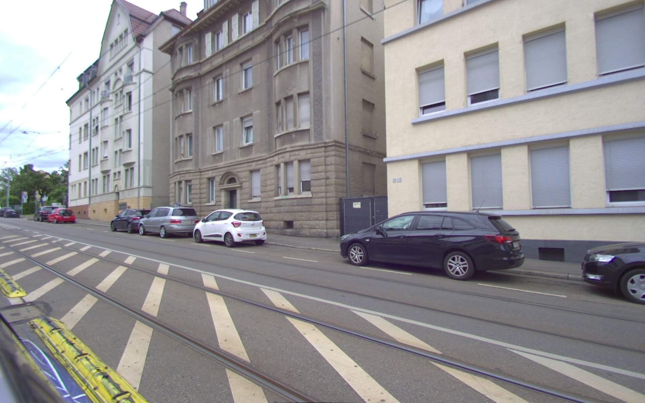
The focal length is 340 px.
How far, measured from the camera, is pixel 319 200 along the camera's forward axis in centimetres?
1544

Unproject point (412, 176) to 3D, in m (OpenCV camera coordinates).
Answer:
(3.44, -0.85, 12.10)

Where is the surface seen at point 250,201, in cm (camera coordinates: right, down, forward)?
(-384, 5, 1907)

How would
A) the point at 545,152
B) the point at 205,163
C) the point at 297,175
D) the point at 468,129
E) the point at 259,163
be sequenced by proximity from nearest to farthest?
1. the point at 545,152
2. the point at 468,129
3. the point at 297,175
4. the point at 259,163
5. the point at 205,163

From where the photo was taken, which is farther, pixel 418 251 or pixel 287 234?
pixel 287 234

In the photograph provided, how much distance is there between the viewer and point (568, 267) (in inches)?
303

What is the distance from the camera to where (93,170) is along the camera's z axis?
36.6 metres

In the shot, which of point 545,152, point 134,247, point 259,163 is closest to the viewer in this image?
point 545,152

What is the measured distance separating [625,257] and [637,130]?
487cm

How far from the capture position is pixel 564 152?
9446 millimetres

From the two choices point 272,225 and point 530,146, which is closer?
point 530,146

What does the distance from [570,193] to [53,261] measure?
14274mm

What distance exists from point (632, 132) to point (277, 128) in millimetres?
13749

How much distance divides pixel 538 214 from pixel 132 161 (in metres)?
30.0

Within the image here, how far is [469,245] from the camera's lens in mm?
7045

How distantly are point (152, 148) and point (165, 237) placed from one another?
1529 centimetres

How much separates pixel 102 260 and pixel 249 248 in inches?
179

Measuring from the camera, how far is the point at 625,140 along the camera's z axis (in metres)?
8.63

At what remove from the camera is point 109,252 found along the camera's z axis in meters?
10.7

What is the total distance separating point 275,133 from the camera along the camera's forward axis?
1723 cm

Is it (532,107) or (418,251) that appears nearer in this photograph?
(418,251)

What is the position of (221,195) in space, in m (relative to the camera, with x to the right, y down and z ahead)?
(-5.95, -0.29, 20.85)

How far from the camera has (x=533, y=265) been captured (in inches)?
320
